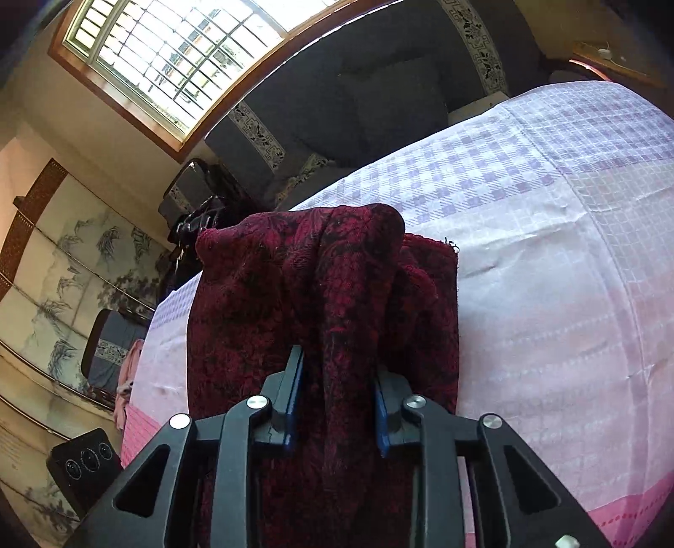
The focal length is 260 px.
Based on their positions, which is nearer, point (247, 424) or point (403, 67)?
point (247, 424)

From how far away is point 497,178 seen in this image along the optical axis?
0.668ft

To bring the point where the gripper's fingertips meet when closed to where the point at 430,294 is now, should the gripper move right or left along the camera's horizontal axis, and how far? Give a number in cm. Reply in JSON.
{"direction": "right", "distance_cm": 4.2}

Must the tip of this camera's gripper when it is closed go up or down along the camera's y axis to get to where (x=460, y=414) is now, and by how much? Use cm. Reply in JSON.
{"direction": "down", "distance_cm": 4.6}

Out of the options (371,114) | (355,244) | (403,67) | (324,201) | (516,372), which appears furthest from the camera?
(371,114)

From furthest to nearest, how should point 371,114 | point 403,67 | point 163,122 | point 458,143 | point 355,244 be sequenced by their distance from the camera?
point 163,122 → point 371,114 → point 403,67 → point 458,143 → point 355,244

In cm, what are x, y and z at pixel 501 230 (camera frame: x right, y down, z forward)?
(13.6, -4.6, 18.1)

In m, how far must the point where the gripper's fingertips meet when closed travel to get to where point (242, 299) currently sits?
0.062

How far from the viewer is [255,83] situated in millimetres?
960

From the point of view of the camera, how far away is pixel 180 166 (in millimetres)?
1377

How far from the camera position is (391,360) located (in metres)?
0.112

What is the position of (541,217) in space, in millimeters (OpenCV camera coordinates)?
(169, -57, 159)

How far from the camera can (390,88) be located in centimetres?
71.8

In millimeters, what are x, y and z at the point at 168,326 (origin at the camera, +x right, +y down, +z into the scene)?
(-436, 105, 564)

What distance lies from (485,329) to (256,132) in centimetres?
127.0

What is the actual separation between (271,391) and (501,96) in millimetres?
1172

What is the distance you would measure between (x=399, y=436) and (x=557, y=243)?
184 millimetres

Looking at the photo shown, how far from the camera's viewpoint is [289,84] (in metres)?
0.837

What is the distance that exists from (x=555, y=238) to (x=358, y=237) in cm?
16.6

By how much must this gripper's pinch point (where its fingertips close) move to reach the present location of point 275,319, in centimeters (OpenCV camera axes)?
(-3.2, -1.9, 0.1)

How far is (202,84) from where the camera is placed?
43.78 inches

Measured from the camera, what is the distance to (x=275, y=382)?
91 mm

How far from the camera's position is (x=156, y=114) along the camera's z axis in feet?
3.746

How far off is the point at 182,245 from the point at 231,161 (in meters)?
0.506

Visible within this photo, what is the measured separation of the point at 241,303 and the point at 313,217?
62mm

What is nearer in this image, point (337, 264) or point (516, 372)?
point (337, 264)

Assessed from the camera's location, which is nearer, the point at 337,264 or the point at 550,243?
the point at 337,264
